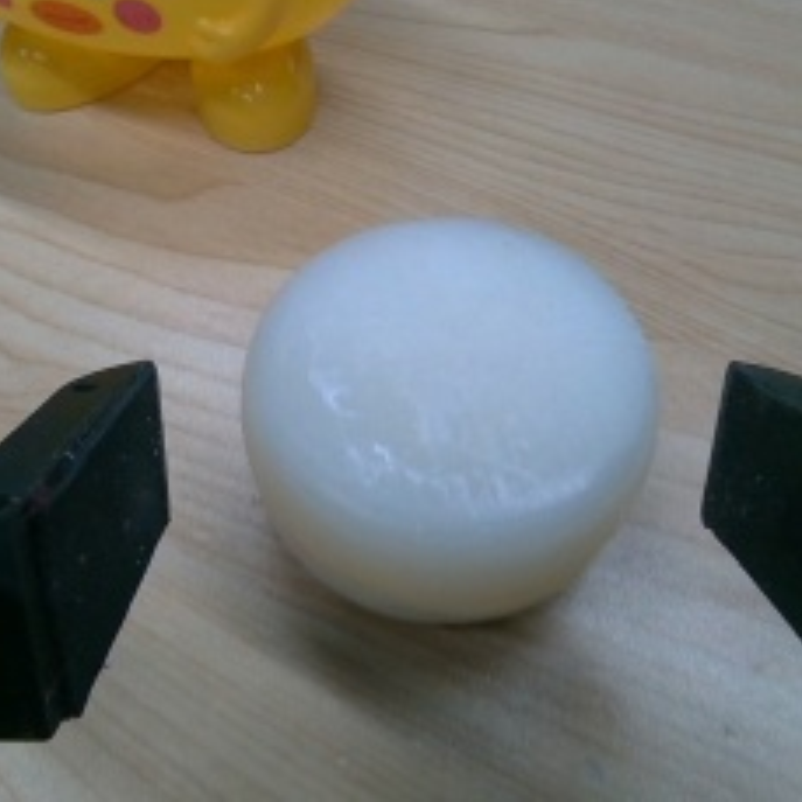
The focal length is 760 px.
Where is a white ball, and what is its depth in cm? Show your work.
Position in the image: (450, 401)
Opposite edges: (243, 422), (653, 422)
Size in pixels = 653 - 243 = 410 px
Physical size ≈ 6.1 cm
Distance from the camera = focal length · physical size / size in pixels = 760 · 6.1 / 410 = 11.3 cm
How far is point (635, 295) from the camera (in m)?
0.167
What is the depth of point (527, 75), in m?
0.212
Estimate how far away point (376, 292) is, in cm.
12.1
